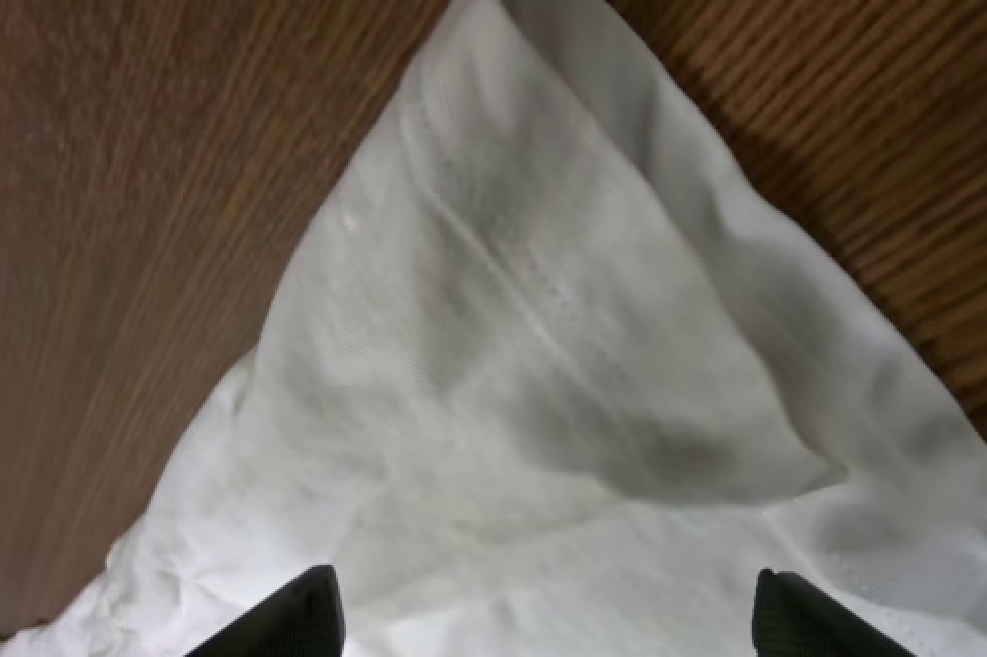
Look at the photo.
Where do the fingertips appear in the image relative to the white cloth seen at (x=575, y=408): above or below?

below

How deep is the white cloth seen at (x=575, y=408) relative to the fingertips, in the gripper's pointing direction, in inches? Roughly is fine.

1 in

